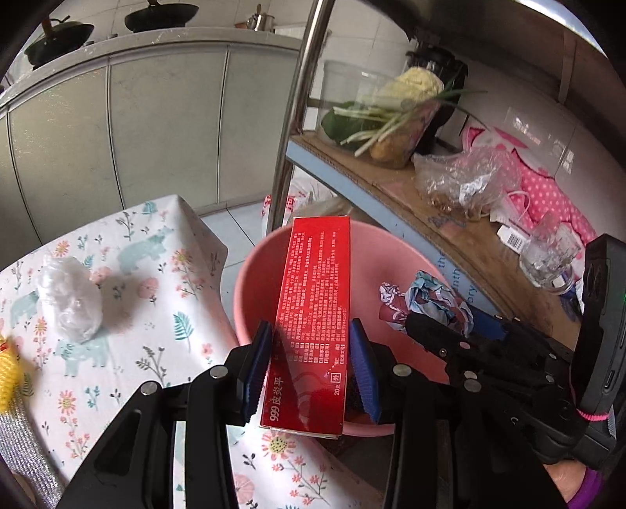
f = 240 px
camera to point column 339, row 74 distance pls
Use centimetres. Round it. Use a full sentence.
In this image, the depth of point column 339, row 74 is roughly 29 cm.
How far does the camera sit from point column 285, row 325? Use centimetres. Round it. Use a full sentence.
Measured from the camera, point column 285, row 325 is 12 cm away.
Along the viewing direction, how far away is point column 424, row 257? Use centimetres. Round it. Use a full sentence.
Measured from the camera, point column 424, row 257 is 26 cm away.
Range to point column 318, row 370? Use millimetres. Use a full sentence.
From the viewpoint of this photo, point column 318, row 370 is 108 mm away.
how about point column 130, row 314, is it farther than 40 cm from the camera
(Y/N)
N
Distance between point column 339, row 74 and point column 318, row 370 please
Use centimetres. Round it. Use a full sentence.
Between point column 339, row 74 and point column 318, row 370, the distance is 40 cm.
